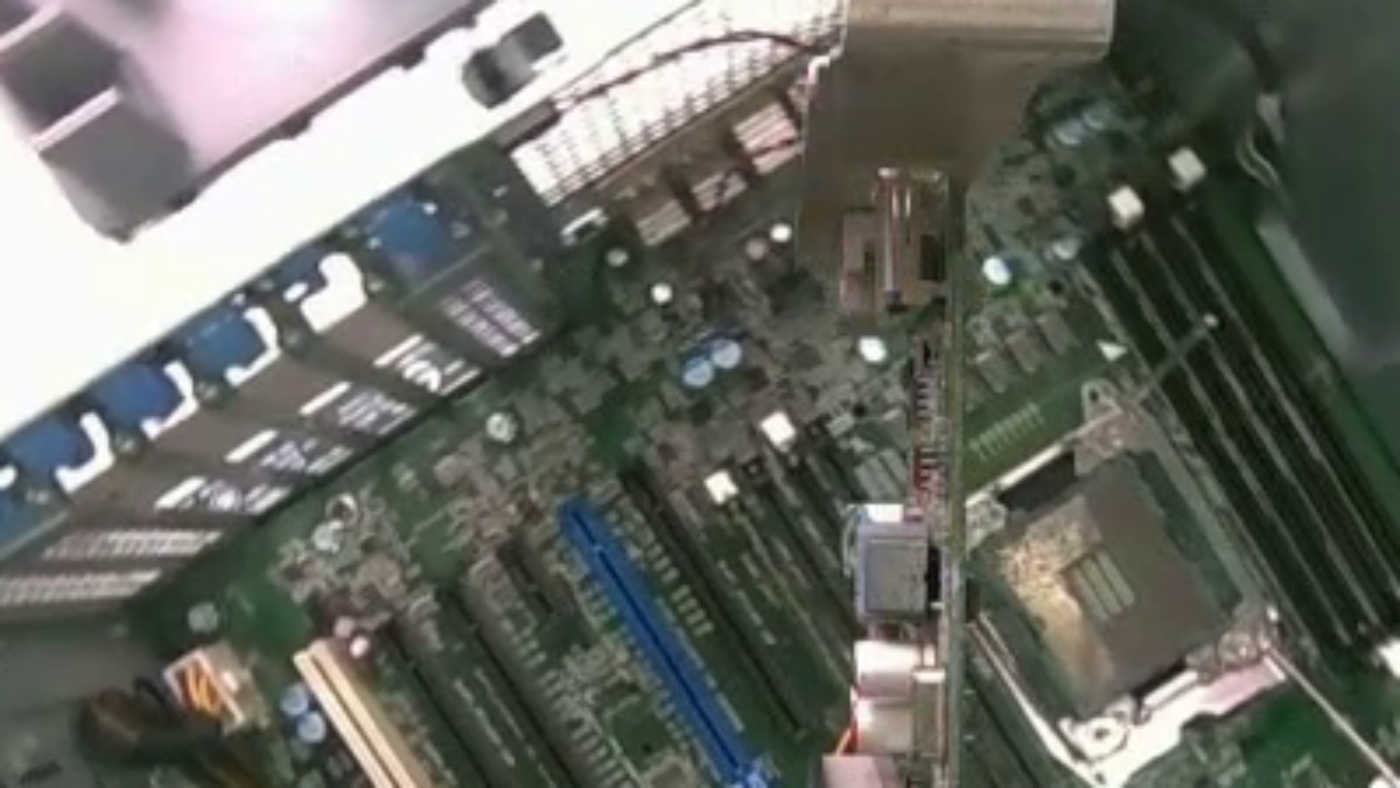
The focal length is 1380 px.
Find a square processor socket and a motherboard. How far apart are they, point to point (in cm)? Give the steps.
Square processor socket: at (1090, 569), depth ≈ 39.5 cm
Motherboard: at (530, 667), depth ≈ 39.2 cm
Difference across the image ≈ 16.2 cm
Depth difference = 39.5 - 39.2 = 0.3 cm
Straight-line distance = sqrt(difference across the image^2 + depth difference^2) = sqrt(16.2^2 + 0.3^2) = 16.2 cm
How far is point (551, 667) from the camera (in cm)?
39.3
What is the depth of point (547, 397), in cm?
39.1
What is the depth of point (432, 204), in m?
0.28
